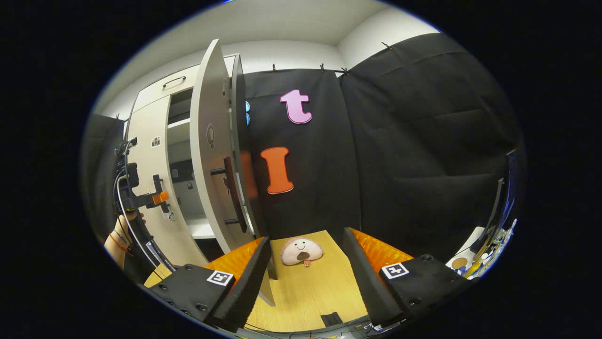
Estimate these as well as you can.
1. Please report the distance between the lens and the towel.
I'd need a view that shows the towel, and this one doesn't.
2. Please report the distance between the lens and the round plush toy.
650 mm.
